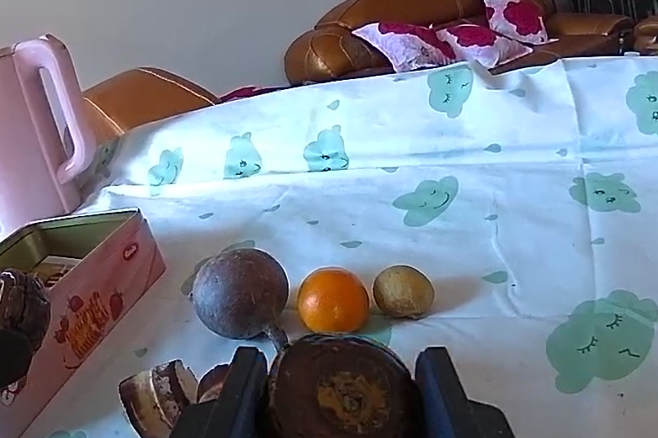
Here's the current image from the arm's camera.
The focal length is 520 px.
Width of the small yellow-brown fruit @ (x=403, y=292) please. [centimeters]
3.0cm.
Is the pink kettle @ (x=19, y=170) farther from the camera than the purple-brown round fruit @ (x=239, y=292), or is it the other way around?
The pink kettle.
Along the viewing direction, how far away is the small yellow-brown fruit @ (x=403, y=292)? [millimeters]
242mm.
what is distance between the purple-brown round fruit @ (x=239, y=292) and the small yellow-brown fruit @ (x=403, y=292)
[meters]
0.078m.
